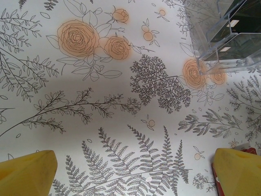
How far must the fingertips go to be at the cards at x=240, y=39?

around 18 cm

